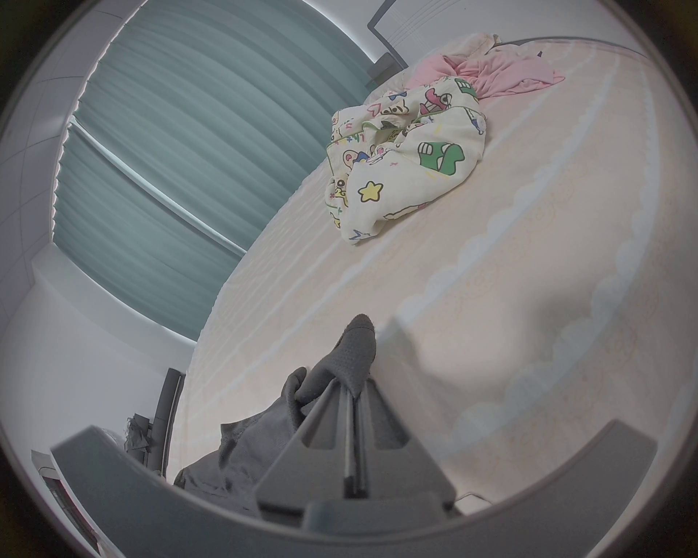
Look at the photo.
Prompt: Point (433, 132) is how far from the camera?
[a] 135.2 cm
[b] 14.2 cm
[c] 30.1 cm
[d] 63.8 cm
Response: b

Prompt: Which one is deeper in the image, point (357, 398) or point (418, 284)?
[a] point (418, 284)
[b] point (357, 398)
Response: a

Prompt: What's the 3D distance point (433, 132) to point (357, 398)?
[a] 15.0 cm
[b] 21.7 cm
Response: b

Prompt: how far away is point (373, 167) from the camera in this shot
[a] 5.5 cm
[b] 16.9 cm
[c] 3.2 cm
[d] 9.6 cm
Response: b

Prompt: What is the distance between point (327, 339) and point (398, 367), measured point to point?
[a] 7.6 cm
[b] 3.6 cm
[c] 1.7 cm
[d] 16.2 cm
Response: a

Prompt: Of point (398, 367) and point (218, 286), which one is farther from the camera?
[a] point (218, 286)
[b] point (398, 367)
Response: a

